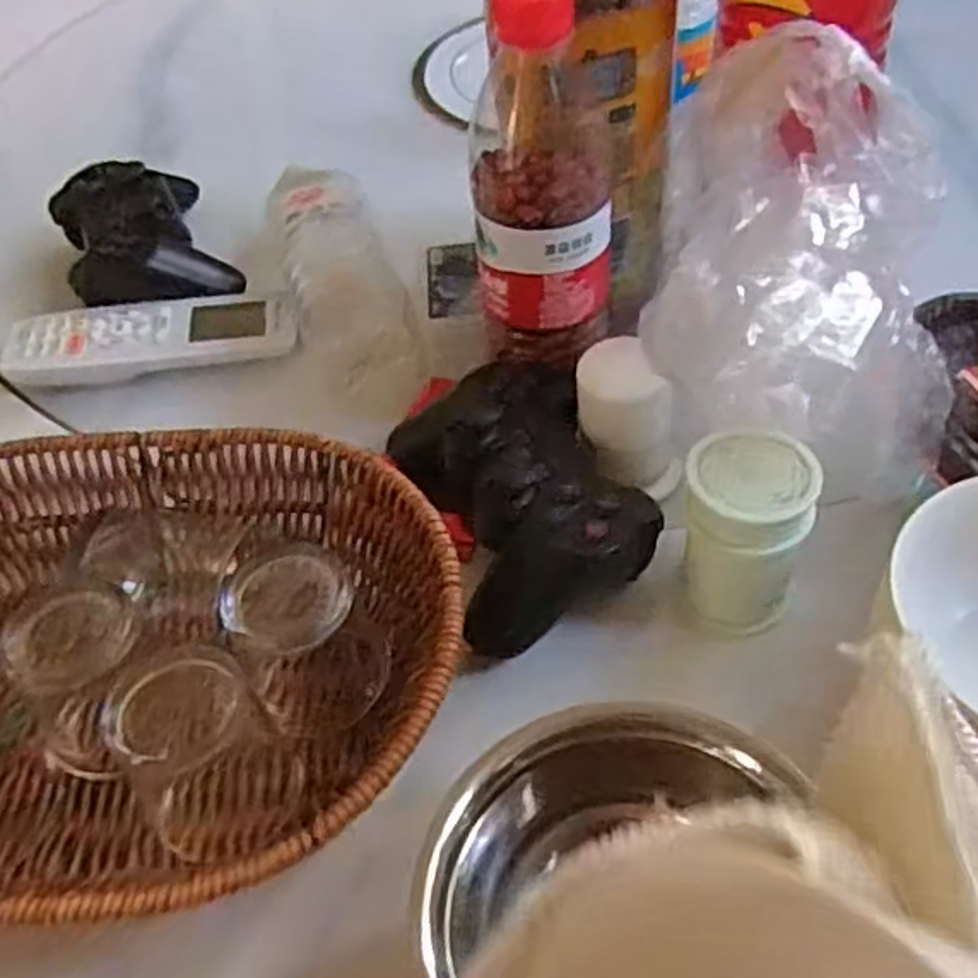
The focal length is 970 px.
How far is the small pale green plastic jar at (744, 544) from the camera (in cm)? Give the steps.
Endpoints: (749, 429), (749, 633)
Actual span ≈ 8.2 cm
Span in the image = 633 − 429 = 204 px
Depth = focal length × actual span / span in the image = 970 × 8.2 / 204 = 39.0 cm
